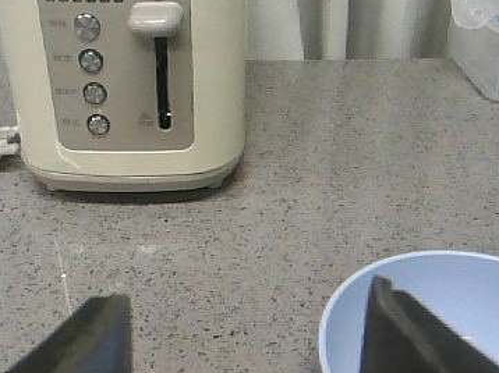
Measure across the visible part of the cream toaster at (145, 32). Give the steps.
Real size ≈ 14.1 cm
Endpoints: (2, 32), (244, 32)
Size in pixels = 244 - 2 = 242 px
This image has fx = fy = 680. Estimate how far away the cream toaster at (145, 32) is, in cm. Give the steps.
Depth = focal length × real size / size in pixels = 680 × 14.1 / 242 = 39.6 cm
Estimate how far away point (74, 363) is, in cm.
8.9
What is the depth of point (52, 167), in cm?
43.6
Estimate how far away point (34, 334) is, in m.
0.354
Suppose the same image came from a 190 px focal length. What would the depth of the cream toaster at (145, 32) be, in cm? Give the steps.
Depth = focal length × real size / size in pixels = 190 × 14.1 / 242 = 11.1 cm
